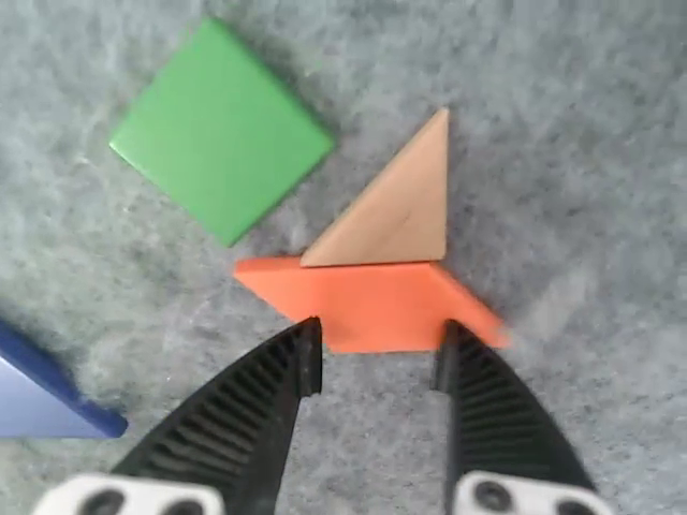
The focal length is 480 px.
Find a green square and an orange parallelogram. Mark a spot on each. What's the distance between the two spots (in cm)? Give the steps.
Green square: at (220, 129), depth ≈ 11.2 cm
Orange parallelogram: at (370, 296), depth ≈ 13.0 cm
Gap in the image plane ≈ 5.4 cm
Depth gap = 13.0 - 11.2 = 1.8 cm
Total distance = √(gap in the image plane² + depth gap²) = √(5.4² + 1.8²) = 5.7 cm
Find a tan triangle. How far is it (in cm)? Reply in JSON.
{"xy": [392, 220], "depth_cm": 12.1}
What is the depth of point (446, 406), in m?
0.15
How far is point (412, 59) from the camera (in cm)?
11.3
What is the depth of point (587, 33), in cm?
11.0
